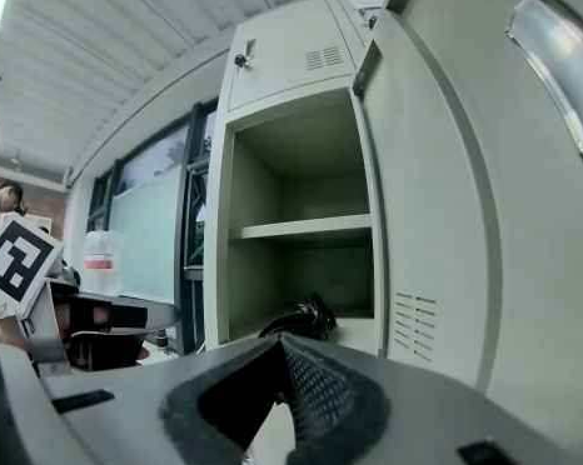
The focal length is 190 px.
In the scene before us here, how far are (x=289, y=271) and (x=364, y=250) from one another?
26.6 cm

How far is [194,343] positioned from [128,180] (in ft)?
6.87

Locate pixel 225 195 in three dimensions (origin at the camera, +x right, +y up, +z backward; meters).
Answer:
(-0.118, 0.067, -0.326)

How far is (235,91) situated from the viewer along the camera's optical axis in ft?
1.14

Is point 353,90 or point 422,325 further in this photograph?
point 353,90

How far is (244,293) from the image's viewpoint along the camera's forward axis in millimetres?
371

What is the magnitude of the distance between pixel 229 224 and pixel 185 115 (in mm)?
1999

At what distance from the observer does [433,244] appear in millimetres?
137

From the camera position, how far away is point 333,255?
2.036ft

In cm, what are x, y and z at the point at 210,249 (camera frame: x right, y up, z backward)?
(-13.5, -2.8, -29.9)

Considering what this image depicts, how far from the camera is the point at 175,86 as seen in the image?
1301 millimetres

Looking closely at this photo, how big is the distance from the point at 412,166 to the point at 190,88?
1997 mm

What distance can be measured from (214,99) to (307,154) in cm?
165.9

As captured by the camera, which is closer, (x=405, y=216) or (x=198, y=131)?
(x=405, y=216)

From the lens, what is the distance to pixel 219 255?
0.30 m

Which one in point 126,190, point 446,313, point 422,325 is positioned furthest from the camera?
point 126,190

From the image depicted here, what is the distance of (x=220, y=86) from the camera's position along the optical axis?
1379mm

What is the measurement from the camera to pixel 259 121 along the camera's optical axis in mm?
335

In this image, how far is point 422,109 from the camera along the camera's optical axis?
0.425 ft

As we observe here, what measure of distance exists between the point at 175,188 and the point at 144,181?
25.77 inches

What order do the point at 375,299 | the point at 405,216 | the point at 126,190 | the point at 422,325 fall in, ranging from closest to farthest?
the point at 422,325 → the point at 405,216 → the point at 375,299 → the point at 126,190

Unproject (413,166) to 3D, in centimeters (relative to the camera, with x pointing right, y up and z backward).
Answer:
(11.7, 6.3, -15.9)
